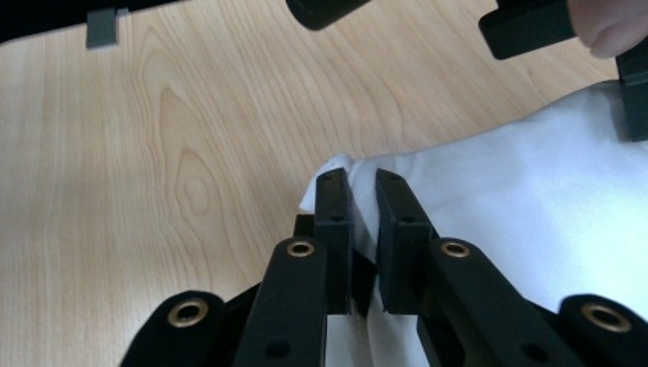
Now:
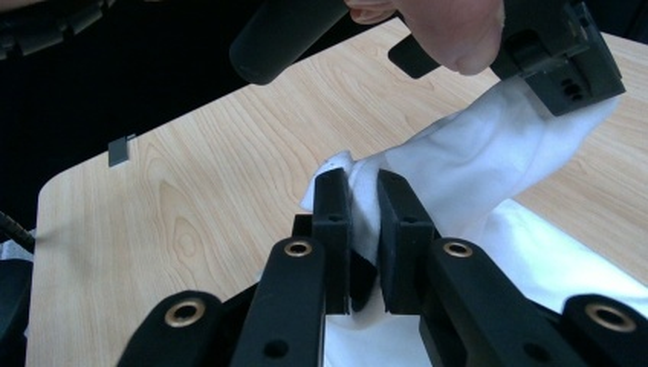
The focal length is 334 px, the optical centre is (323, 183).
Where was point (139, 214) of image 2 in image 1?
[127, 131]
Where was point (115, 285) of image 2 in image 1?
[80, 235]
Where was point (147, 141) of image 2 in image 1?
[147, 22]
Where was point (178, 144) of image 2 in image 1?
[192, 37]
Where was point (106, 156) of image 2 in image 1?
[83, 31]
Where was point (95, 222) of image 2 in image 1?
[58, 129]
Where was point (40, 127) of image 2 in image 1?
out of view
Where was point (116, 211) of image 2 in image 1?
[92, 119]
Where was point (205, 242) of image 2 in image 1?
[225, 196]
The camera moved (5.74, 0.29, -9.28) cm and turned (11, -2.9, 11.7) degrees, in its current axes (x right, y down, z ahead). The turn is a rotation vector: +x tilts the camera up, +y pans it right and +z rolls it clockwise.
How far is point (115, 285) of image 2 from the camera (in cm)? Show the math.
Same point in image 1: (80, 235)
Lens distortion: small
Without the rotation = (80, 235) rotated by (-11, 2.9, -11.7) degrees = (113, 349)
Disparity in y = 349 - 285 = 64 px
Pixels from centre = 349 - 183 = 166 px
Depth = (focal length × move down - pixels from centre × move ahead) / disparity = (334 × 0.29 - 166 × (-9.28)) / 64 = (96.86 - (-1540.48)) / 64 = 1637.34 / 64 = 25.6 cm
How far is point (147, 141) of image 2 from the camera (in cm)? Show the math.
Same point in image 1: (147, 22)
Lens distortion: small
Without the rotation = (147, 22) rotated by (-11, 2.9, -11.7) degrees = (157, 131)
Disparity in x = 157 - 147 = 10 px
Pixels from centre = 157 - 323 = -166 px
Depth = (focal length × move right - pixels from centre × move ahead) / disparity = (334 × 5.74 - (-166) × (-9.28)) / 10 = (1917.16 - 1540.48) / 10 = 376.68 / 10 = 37.7 cm
